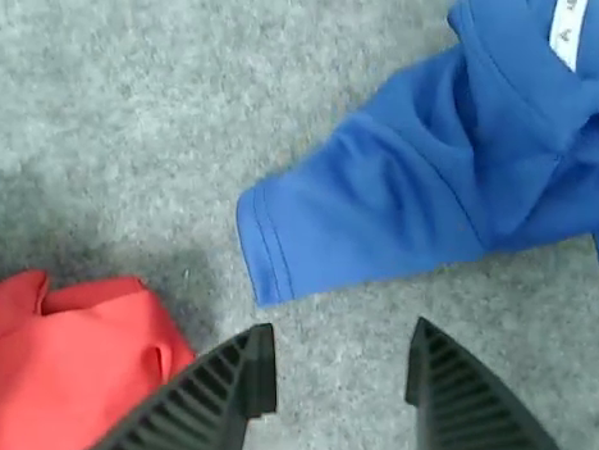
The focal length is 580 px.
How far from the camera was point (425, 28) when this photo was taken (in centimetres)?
23.6

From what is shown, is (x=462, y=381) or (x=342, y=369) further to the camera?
(x=342, y=369)

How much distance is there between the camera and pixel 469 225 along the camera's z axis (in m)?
0.232

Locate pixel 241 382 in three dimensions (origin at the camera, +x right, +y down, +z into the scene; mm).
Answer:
(-11, 31, 113)

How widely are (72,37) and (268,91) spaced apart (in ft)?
0.274

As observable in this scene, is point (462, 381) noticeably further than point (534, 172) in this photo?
No

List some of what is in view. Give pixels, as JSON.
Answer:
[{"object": "red shirt", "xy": [56, 373]}]

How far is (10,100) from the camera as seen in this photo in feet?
0.805

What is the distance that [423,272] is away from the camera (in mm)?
236

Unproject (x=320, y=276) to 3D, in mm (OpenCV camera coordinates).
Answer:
(9, 21, 235)

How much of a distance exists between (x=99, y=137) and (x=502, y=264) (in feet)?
0.572

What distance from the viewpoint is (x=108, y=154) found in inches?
9.64

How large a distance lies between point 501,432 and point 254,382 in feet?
0.163

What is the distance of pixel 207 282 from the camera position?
248 millimetres

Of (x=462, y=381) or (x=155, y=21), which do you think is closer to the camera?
(x=462, y=381)

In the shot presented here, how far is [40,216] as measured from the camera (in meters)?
0.249

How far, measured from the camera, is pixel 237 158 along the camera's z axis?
0.243 m
